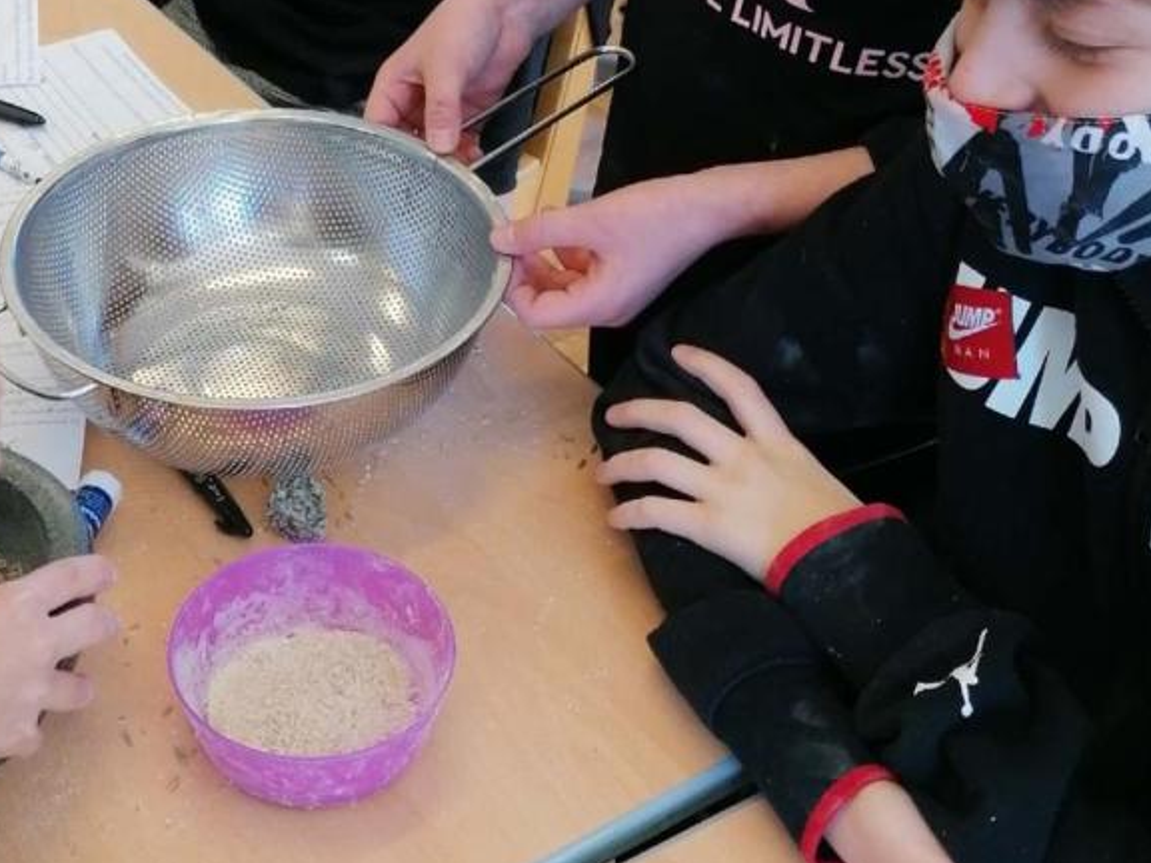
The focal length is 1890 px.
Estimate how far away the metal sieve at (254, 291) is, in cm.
104.5
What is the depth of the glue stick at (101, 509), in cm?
93.3
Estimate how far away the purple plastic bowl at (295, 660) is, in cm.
87.7
